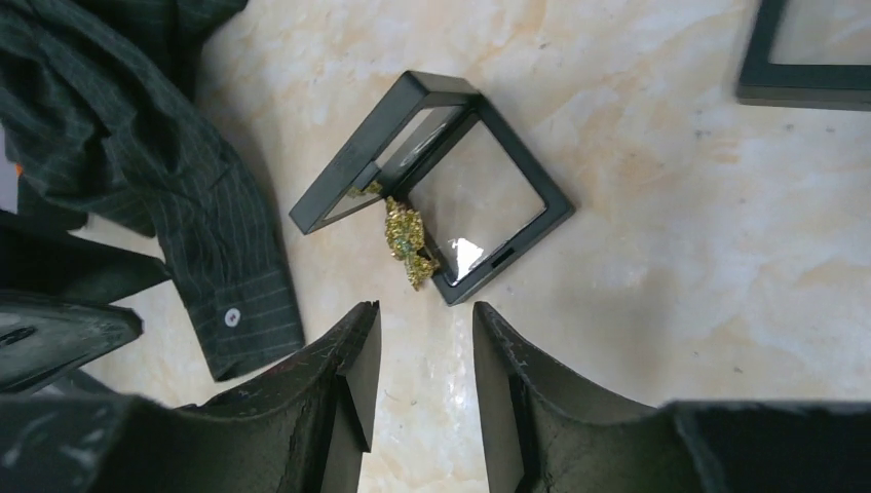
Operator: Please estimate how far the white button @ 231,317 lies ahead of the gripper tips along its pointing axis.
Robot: 7.4 cm
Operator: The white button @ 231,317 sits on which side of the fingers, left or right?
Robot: Left
